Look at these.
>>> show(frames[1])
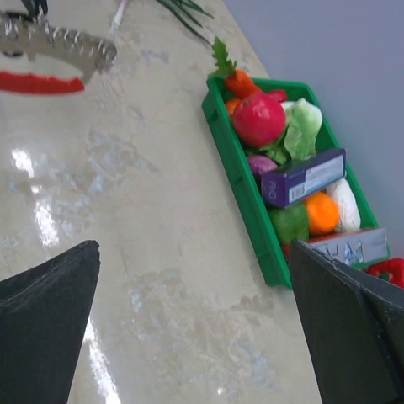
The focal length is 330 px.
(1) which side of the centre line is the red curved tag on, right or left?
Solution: left
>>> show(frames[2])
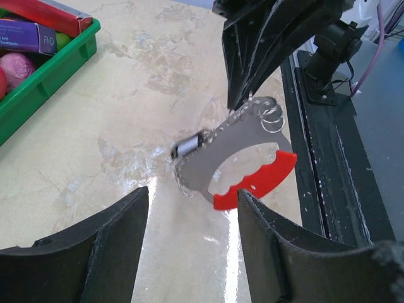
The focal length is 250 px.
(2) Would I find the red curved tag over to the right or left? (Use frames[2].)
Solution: right
